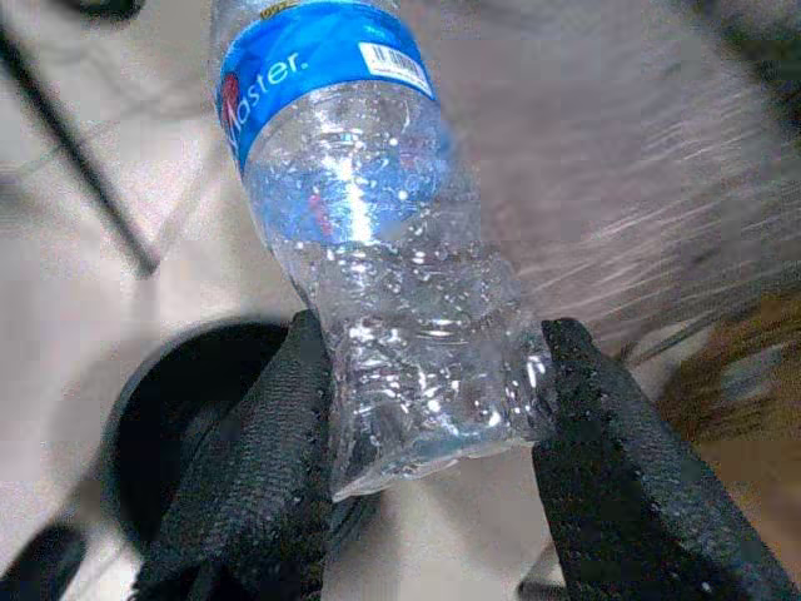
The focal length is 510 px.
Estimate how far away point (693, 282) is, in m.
0.400
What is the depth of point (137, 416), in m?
0.474
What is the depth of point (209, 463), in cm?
6.2
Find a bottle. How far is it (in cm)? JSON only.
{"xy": [363, 194], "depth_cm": 9.5}
